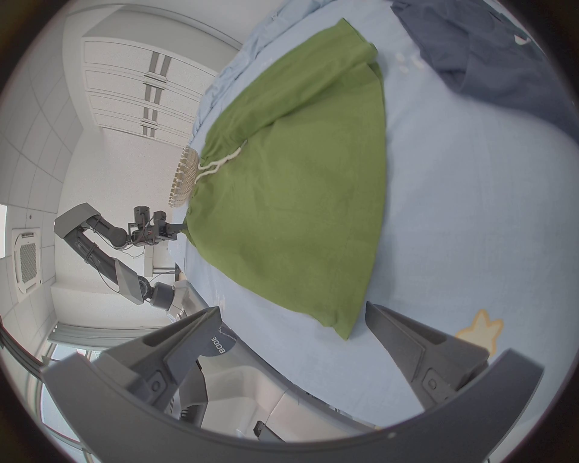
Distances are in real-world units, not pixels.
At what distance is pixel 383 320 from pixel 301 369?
118 mm

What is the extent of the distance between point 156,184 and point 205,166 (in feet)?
8.305

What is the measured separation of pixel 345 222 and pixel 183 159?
1.974 ft

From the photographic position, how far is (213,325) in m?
0.077

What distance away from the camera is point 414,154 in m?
0.086

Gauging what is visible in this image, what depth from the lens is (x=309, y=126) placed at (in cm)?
16.0

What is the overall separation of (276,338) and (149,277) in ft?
12.082

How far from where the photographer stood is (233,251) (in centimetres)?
21.0

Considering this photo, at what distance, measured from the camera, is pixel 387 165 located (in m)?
0.100

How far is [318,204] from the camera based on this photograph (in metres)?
0.140

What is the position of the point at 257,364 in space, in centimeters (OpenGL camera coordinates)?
(-4.3, -18.4, -17.6)

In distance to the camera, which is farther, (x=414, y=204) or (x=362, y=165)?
(x=362, y=165)

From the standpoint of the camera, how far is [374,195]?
106 millimetres

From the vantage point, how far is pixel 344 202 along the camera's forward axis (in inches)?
4.84

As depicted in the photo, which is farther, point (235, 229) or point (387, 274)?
point (235, 229)

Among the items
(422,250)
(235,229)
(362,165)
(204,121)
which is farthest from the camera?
(204,121)

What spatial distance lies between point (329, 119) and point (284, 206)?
10.7 cm

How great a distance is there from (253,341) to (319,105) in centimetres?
31.7

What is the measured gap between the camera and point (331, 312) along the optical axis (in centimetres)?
11.4

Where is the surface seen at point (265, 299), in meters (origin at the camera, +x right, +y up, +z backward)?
(-0.029, -0.084, -0.184)

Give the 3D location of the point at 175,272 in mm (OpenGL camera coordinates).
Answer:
(-2564, -908, -2996)

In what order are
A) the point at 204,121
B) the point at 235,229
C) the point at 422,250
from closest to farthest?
the point at 422,250 < the point at 235,229 < the point at 204,121

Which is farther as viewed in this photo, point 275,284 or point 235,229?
point 235,229
